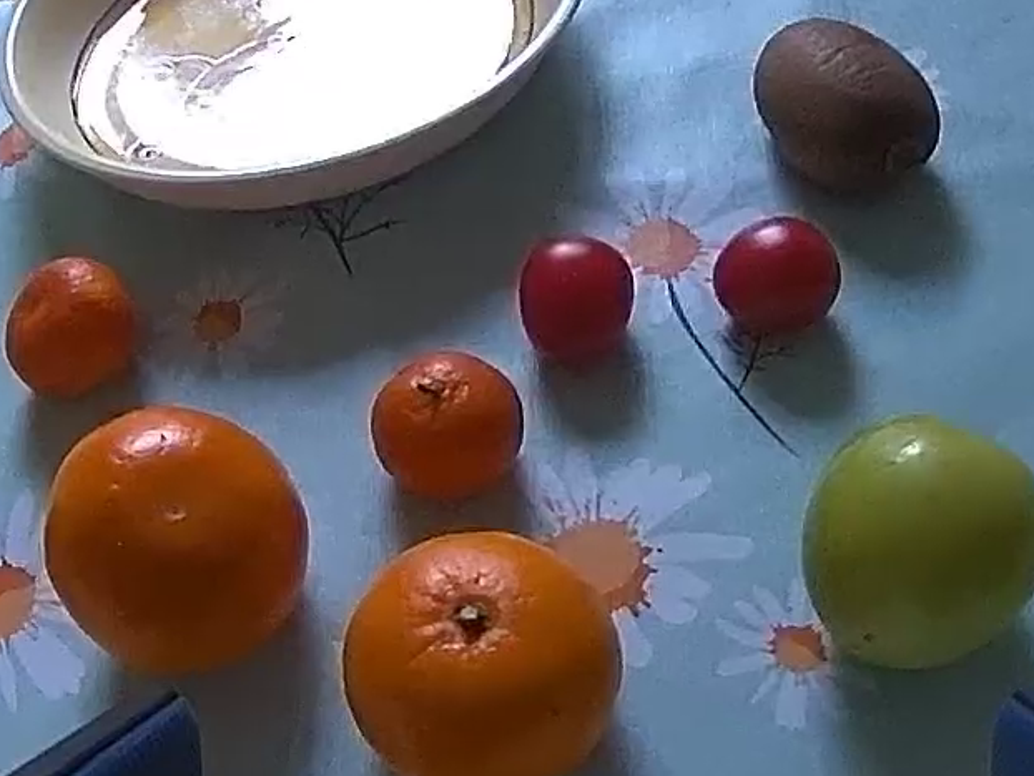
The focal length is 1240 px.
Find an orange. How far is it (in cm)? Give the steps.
Position in the image: (482, 672)
Endpoints: (343, 666), (620, 666)
Apparent size = 620 − 343 = 277 px
Physical size ≈ 5.6 cm
Distance from the camera = focal length × physical size ÷ apparent size = 1240 × 5.6 ÷ 277 = 25.1 cm
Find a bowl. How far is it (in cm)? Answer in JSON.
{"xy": [298, 19], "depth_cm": 41.1}
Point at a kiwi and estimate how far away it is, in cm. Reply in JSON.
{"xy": [851, 117], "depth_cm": 34.0}
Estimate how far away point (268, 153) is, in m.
0.370
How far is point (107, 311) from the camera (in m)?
0.313
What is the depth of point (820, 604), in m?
0.262
